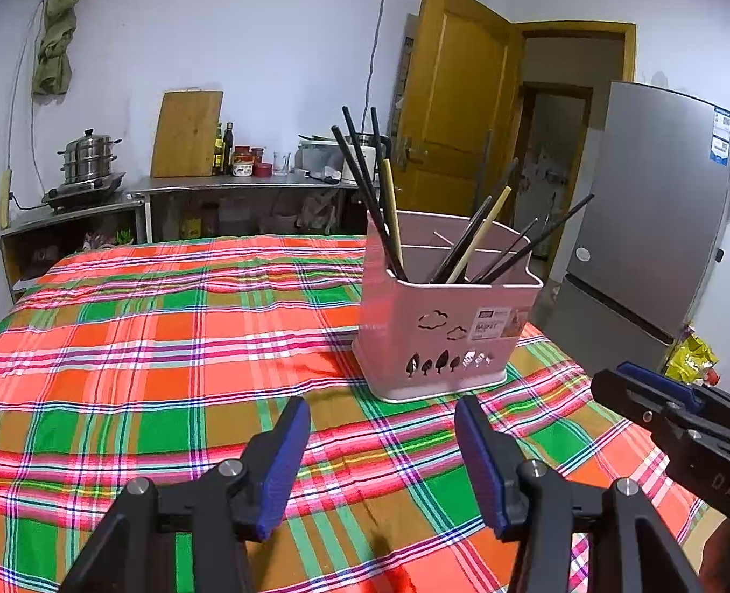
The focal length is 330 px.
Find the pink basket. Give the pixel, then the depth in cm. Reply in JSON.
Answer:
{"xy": [442, 335], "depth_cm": 25.2}

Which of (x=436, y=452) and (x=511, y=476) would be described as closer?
(x=511, y=476)

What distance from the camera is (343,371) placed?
296mm

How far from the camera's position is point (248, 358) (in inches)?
11.47

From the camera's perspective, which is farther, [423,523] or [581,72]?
[581,72]

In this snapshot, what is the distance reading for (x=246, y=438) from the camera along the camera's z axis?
0.21 meters

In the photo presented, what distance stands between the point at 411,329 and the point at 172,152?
157.0 centimetres

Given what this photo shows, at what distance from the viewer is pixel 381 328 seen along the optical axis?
25.8 centimetres

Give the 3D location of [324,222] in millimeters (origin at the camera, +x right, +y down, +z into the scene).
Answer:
(-216, -391, 1723)

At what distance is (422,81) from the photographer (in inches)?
54.05

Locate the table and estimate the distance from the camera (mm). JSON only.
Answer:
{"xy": [116, 388], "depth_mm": 219}

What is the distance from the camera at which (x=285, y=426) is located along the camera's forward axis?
0.317ft

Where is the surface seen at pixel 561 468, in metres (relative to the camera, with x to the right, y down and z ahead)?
(0.153, 0.133, 0.200)

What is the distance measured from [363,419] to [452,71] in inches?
70.02

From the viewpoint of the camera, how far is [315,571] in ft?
0.43

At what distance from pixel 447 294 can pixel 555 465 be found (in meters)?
0.16

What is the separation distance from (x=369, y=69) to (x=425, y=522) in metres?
1.99

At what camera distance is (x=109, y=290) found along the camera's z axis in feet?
1.15

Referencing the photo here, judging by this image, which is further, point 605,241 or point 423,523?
point 605,241
